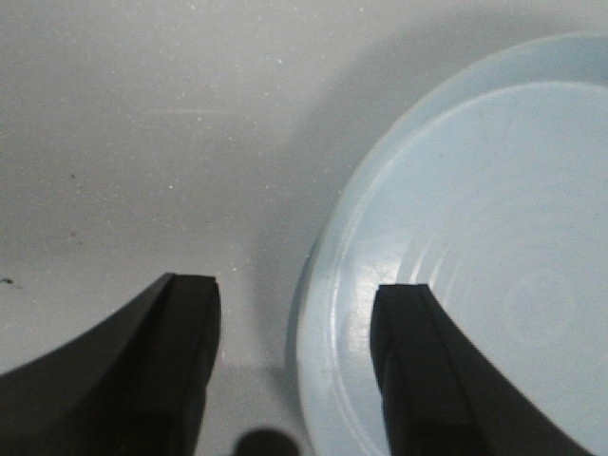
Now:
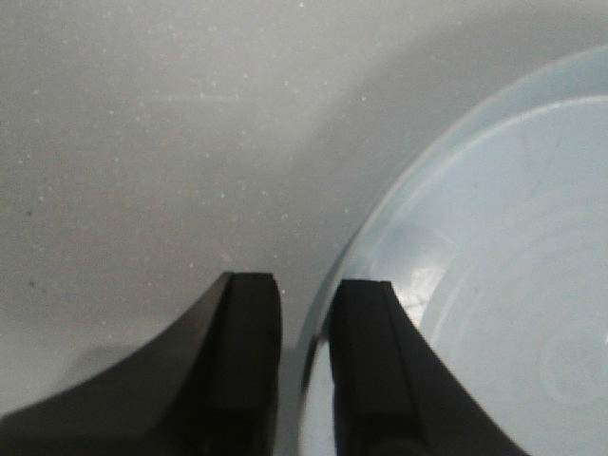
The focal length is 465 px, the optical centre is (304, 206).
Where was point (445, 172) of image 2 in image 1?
[417, 145]
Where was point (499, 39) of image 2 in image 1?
[459, 36]
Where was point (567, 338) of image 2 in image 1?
[524, 287]
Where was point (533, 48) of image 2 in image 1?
[488, 43]
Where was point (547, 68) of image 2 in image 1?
[500, 60]
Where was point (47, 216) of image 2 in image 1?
[94, 180]
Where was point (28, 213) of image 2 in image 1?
[79, 177]
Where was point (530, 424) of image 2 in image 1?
[495, 361]
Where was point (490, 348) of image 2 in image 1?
[459, 294]
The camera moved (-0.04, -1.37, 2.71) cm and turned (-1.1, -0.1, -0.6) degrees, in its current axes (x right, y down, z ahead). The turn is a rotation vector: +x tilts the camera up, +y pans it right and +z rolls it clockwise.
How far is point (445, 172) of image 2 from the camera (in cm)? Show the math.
Same point in image 1: (417, 145)
Lens distortion: small
Without the rotation = (417, 145) rotated by (1.1, 0.1, 0.6) degrees = (419, 137)
Shift in y = 137 - 172 = -35 px
Pixels from centre = 137 - 206 = -69 px
Depth = (focal length * move down - pixels from centre * move ahead) / shift = (465 * (-1.37) - (-69) * 2.71) / (-35) = (-637.05 - (-186.99)) / (-35) = -450.06 / (-35) = 12.9 cm
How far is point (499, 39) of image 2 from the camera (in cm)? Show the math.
Same point in image 1: (459, 36)
Lens distortion: small
Without the rotation = (459, 36) rotated by (1.1, 0.1, 0.6) degrees = (463, 27)
Shift in x = 463 - 499 = -36 px
Pixels from centre = 463 - 304 = 159 px
Depth = (focal length * move right - pixels from centre * move ahead) / shift = (465 * (-0.04) - 159 * 2.71) / (-36) = (-18.6 - 430.89) / (-36) = -449.49 / (-36) = 12.5 cm
